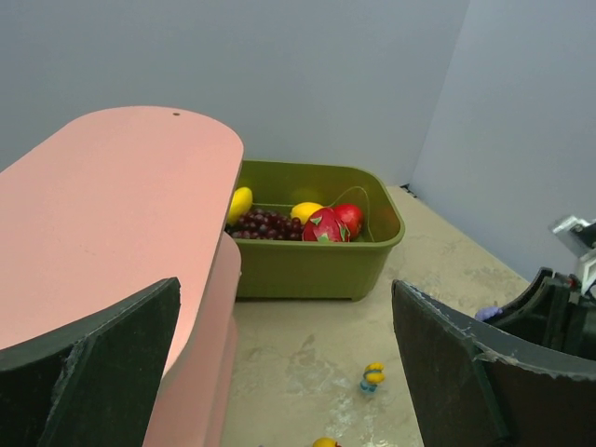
Query: Distance of pixel column 396, row 412 from camera < 1000 millimetres? True or false?
Result: true
Query: How far apart are pixel column 396, row 412 and pixel column 235, row 281 in real space, point to point? A rough figure will do.
Result: 323 millimetres
Query: is pixel column 172, row 165 behind pixel column 265, row 299 depth-wise
True or false?
Result: false
Query: Between pixel column 235, row 281 and pixel column 426, row 177, what's closest to the camera?
Result: pixel column 235, row 281
Query: Distance from camera to pixel column 144, row 284: does it exceed 300 millimetres? True or false?
Result: false
Query: What's the camera depth reading for pixel column 261, row 392? A rough figure will do.
Result: 545 millimetres
Query: Distance of pixel column 261, row 392 relative to pixel column 265, row 299? A rough figure will do.
Result: 184 millimetres
